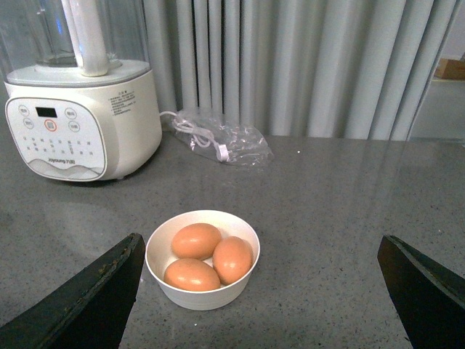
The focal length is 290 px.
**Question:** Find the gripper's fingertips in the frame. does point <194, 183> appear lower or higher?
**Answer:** Higher.

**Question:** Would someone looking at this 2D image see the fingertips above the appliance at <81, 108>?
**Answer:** No.

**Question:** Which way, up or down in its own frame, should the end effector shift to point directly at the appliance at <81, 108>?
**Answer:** Down.

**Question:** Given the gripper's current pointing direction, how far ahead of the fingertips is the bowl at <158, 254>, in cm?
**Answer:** 15.9cm.

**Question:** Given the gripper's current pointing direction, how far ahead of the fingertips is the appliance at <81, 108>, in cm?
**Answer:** 31.8cm.

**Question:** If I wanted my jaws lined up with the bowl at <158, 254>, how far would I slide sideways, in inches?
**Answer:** 3.6in left.

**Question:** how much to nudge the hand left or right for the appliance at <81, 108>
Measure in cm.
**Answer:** 21.9cm left.

